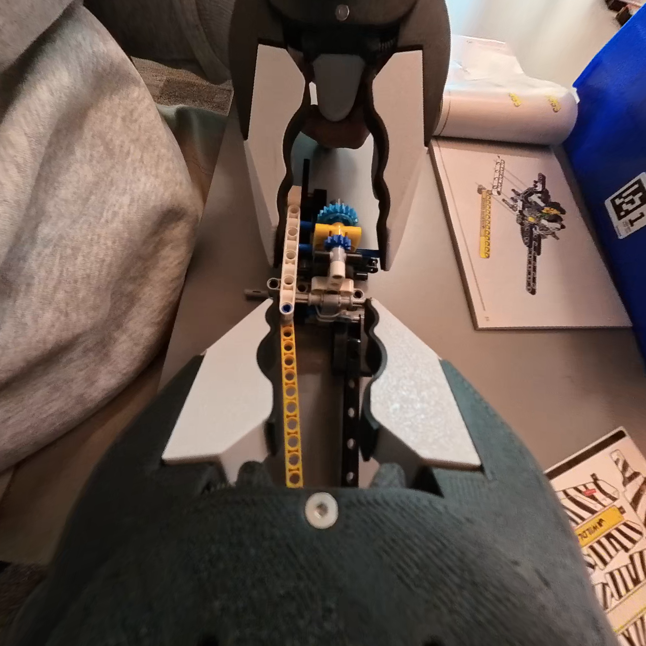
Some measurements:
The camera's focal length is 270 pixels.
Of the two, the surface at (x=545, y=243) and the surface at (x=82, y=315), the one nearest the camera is the surface at (x=82, y=315).
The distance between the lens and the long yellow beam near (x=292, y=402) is 13.6 centimetres.
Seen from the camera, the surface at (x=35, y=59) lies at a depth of 12.6 centimetres.
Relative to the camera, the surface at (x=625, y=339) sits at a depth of 20.4 centimetres.
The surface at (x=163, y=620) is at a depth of 3.8 centimetres.
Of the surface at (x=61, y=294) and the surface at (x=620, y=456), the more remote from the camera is the surface at (x=620, y=456).
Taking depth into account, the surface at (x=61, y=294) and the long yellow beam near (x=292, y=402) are 11.6 centimetres apart.
